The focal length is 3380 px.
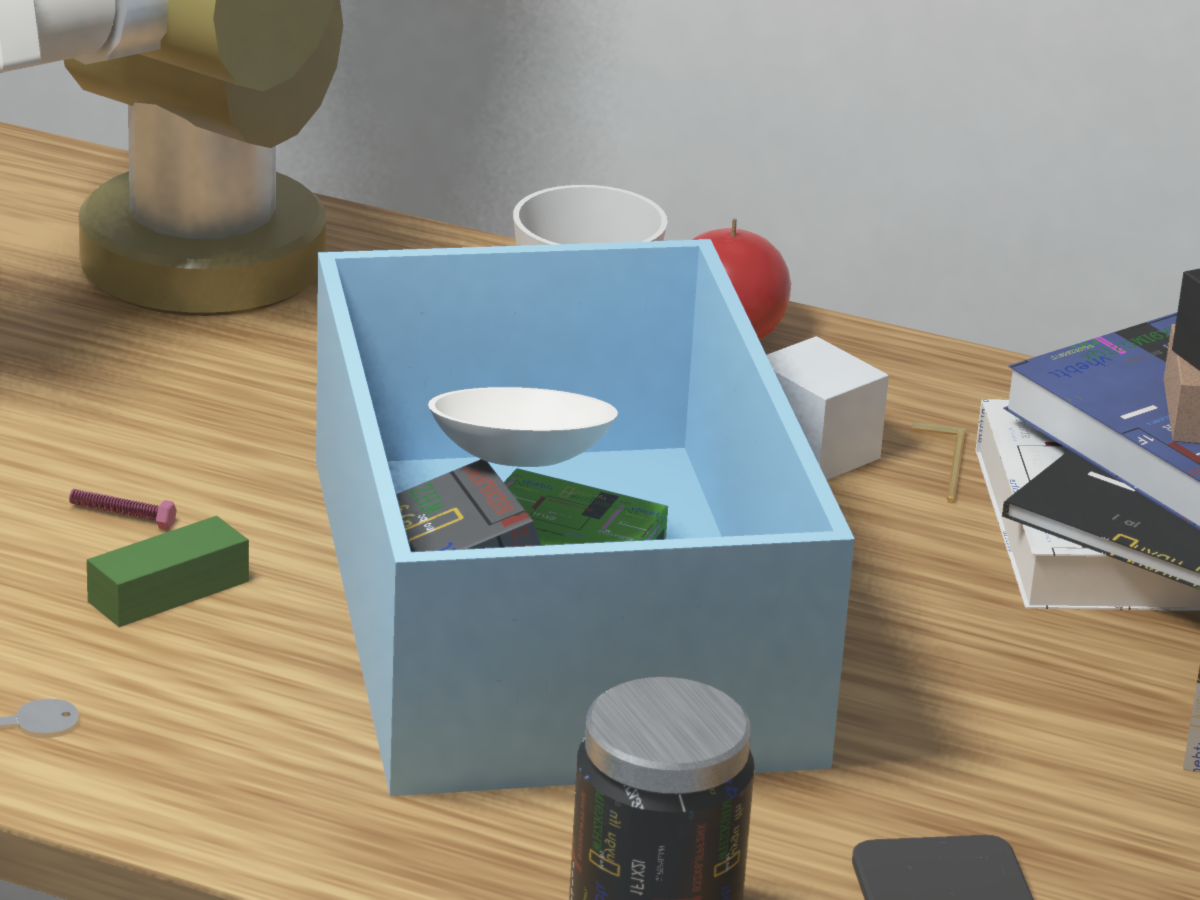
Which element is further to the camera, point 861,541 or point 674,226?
point 674,226

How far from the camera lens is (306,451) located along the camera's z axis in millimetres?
1753

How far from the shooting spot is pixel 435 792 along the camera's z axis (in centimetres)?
149.0

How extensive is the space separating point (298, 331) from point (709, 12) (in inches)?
16.96

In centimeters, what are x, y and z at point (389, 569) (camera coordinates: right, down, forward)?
(-9.0, 5.1, 145.1)

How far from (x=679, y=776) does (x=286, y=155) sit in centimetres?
107.9

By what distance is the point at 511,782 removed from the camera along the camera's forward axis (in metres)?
1.50

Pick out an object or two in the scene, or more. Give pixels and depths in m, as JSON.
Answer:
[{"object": "hex key", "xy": [956, 455], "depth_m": 1.777}, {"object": "block", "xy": [834, 403], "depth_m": 1.732}]

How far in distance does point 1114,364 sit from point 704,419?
0.21 m

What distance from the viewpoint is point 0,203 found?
6.545ft

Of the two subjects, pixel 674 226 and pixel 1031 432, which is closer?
pixel 1031 432

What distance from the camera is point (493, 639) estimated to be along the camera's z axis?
1.46 metres

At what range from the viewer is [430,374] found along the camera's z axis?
1.72 metres

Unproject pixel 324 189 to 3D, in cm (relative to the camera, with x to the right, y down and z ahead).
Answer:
(-19.0, -18.0, 233.5)

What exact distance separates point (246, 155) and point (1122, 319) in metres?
0.60

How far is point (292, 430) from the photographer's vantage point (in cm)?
177.2

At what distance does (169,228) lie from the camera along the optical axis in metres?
1.89

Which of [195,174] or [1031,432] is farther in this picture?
[195,174]
